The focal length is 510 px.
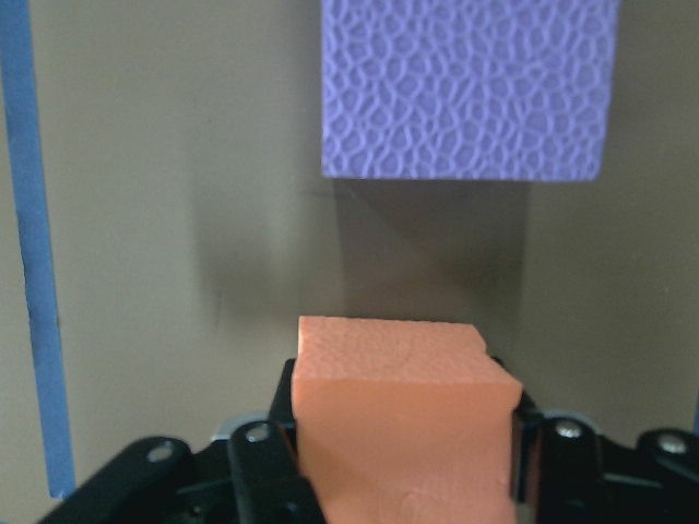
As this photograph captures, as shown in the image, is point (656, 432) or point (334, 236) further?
point (334, 236)

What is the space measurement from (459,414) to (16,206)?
0.15m

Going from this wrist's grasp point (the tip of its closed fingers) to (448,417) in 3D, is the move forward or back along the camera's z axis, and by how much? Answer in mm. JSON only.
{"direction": "back", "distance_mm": 39}

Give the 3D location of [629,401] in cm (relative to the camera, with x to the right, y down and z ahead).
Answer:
(9.9, 5.2, 18.7)

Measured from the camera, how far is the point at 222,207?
0.17 metres

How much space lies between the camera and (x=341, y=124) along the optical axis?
0.10 m

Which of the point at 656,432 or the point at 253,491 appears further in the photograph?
the point at 656,432

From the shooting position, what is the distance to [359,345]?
0.463 feet

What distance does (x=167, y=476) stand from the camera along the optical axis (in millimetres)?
98

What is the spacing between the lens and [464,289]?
0.577 ft

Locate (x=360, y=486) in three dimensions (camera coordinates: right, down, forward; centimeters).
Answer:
(0.1, 5.3, 12.0)

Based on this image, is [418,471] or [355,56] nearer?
[355,56]

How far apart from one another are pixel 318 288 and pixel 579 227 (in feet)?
0.30

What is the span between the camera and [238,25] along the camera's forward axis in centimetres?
15.6

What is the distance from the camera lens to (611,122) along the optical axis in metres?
0.17

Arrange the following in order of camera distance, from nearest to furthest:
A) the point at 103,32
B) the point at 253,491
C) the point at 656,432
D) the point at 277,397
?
the point at 253,491 → the point at 656,432 → the point at 277,397 → the point at 103,32

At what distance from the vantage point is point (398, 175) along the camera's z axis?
0.335 ft

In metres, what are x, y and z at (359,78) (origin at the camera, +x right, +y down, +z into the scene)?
(0.000, -0.035, 0.098)

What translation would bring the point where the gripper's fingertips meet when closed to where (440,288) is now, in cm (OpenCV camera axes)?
(1.7, -2.9, 1.6)

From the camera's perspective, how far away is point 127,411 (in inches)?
7.09

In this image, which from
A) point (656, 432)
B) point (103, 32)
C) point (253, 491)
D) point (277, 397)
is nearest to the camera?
point (253, 491)

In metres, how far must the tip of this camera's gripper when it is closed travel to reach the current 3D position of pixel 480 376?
0.04

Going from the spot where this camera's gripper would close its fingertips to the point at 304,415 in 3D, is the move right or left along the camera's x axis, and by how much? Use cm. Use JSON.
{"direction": "left", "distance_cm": 2.4}

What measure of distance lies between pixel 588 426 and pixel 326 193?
0.10 meters

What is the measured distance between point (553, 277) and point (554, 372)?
1.39 inches

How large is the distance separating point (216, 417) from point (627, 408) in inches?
5.89

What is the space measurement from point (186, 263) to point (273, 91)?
0.207ft
